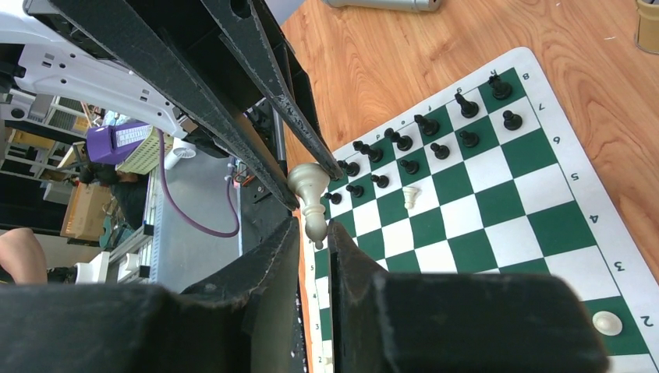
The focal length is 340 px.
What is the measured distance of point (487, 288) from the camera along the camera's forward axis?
0.033 m

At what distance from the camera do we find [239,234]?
0.590m

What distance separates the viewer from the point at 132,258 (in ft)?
2.854

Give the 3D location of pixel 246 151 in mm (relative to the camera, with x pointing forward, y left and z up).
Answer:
(144, 36, 15)

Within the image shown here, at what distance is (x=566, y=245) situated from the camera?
10.52 inches

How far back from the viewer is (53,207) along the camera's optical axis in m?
3.310

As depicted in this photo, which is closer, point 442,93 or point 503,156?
point 503,156

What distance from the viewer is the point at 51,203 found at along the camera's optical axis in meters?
3.300

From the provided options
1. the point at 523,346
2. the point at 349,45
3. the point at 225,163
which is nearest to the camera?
the point at 523,346

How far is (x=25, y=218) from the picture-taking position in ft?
10.326

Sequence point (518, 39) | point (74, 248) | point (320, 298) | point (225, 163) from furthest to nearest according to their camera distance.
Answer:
1. point (74, 248)
2. point (225, 163)
3. point (320, 298)
4. point (518, 39)

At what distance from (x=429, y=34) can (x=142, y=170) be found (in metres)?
0.928

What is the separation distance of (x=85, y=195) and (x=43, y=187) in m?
0.607

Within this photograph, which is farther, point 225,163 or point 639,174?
point 225,163

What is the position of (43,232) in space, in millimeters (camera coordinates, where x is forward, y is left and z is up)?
(3221, 2809, -451)

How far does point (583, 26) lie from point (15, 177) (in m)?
4.292

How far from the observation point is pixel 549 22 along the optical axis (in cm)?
32.3

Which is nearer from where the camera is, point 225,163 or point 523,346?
point 523,346

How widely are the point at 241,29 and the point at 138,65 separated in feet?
0.145

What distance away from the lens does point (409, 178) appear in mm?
383

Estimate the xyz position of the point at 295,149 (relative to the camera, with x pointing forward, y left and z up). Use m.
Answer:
(0.549, 0.056, 0.061)

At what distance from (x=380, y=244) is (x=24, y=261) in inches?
48.59

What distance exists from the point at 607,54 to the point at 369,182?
0.839 feet
